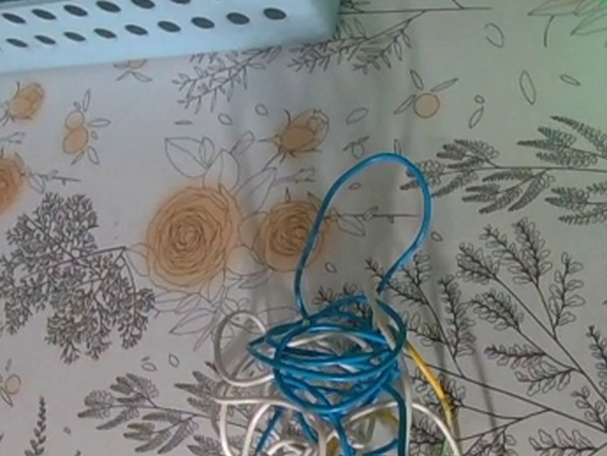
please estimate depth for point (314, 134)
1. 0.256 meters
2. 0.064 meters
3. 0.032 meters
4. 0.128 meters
1.
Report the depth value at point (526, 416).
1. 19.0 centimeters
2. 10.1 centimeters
1.
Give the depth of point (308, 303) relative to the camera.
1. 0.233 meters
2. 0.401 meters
1.
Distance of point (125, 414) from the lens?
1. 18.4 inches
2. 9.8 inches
2.
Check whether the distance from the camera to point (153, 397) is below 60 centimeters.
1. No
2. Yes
2.
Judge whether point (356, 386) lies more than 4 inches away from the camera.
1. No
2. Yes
2.
